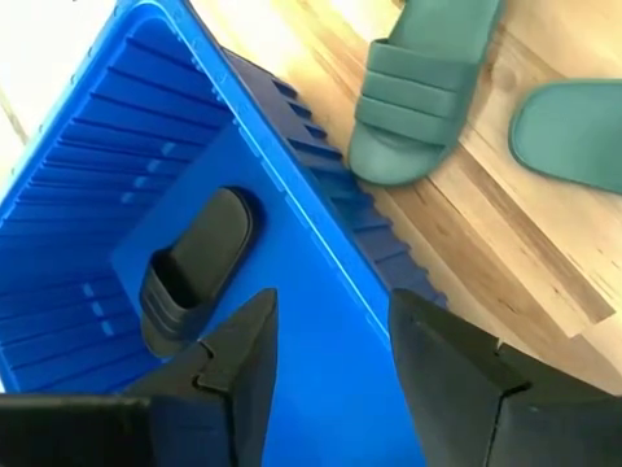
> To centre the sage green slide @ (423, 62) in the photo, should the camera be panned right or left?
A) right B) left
A) right
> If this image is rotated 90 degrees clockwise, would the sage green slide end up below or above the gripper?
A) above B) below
B) below
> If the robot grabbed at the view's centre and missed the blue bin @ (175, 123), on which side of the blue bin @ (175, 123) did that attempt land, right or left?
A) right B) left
A) right
